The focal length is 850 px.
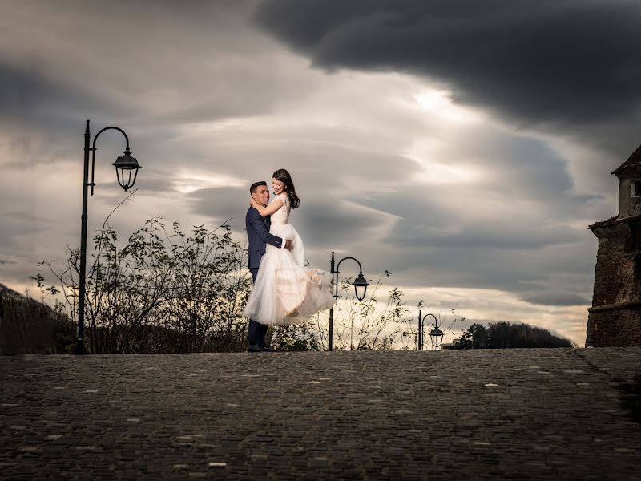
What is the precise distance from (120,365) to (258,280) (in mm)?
2541

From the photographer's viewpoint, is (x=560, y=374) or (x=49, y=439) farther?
(x=560, y=374)

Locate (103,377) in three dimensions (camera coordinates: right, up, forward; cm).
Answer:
(-309, -196, 1210)

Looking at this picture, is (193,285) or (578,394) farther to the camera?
(193,285)

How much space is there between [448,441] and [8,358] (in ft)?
27.5

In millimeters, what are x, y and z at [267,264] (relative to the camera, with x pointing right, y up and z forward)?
(-864, -396, 13786)

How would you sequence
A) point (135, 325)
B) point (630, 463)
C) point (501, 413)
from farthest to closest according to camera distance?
point (135, 325)
point (501, 413)
point (630, 463)

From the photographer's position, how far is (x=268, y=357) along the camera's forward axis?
13255 mm

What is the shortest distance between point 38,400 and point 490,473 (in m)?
6.04

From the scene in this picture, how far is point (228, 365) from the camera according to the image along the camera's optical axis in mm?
12723

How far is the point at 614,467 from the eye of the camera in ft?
26.9

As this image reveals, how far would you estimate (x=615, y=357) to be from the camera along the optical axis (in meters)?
12.5

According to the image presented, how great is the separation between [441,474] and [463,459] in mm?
459

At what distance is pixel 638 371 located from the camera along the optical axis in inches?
452

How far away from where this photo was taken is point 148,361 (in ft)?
44.0

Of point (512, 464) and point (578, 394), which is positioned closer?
point (512, 464)

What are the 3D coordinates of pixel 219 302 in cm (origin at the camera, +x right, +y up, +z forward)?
(-239, -146, 2000)

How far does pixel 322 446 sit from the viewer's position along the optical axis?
29.1 feet

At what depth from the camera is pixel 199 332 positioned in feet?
65.1

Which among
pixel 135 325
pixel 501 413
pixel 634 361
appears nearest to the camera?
pixel 501 413

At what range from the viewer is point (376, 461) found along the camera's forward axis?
8431 millimetres

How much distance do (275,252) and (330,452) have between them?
18.1 ft

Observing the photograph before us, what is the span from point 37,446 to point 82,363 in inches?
165
